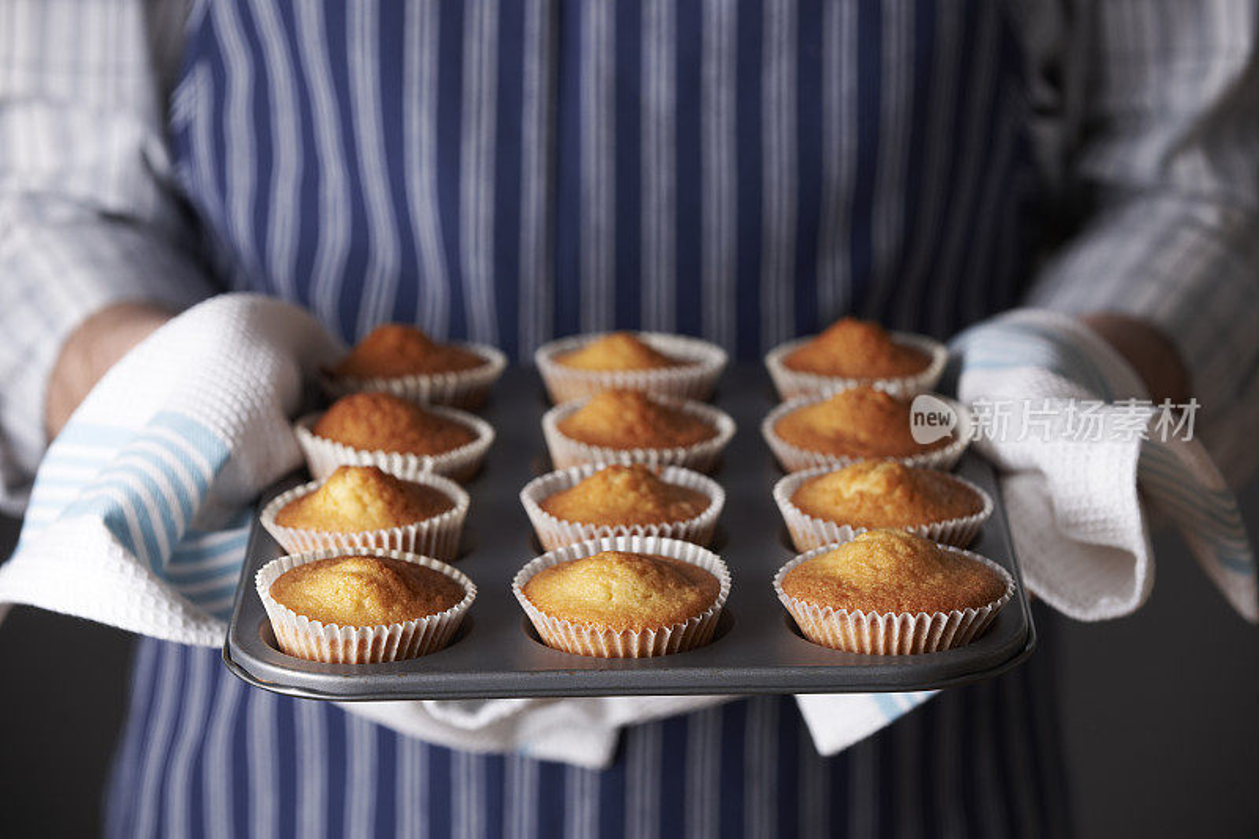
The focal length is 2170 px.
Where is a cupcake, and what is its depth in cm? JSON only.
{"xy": [891, 594], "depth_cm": 69.1}
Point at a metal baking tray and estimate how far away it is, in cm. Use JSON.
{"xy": [702, 669], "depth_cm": 65.5}
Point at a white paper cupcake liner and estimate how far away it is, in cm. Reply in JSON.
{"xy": [888, 622], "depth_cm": 68.6}
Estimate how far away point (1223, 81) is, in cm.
98.9
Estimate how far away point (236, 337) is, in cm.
80.0
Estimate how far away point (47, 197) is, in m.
0.986
